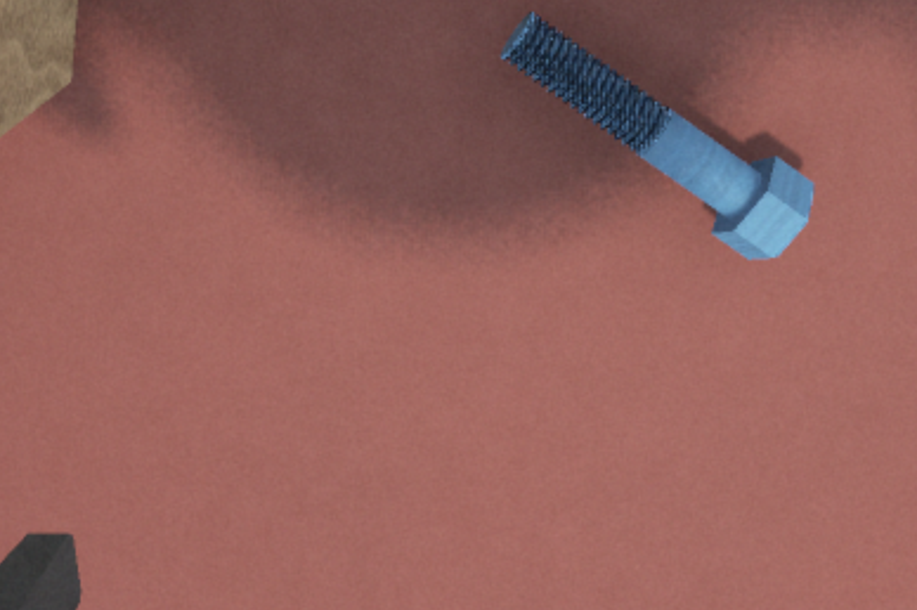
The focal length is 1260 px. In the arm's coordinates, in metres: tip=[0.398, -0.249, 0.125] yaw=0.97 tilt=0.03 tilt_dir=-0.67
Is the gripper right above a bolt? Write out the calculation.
Bolt: at (672, 143)
Spot straight below the gripper: (595, 246)
Offset right in the image: about 0.010 m
Offset up in the image: about 0.019 m
Image right, in the arm's axes = (cos(yaw), sin(yaw)) = (cos(0.97), sin(0.97)) = (0.565, 0.825)
Image up, in the arm's axes = (-sin(yaw), cos(yaw)) = (-0.825, 0.565)
Move = offset right * image right + offset up * image up = 0.010 * (0.565, 0.825) + 0.019 * (-0.825, 0.565) = (-0.010, 0.019) m
New position = tip + move = (0.398, -0.249) + (-0.010, 0.019) = (0.388, -0.230) m
Distance to move = sqrt((-0.010)^2 + 0.019^2) = 0.021 m
Lined up (within 0.02 m)? 0.021 >= 0.02, so no
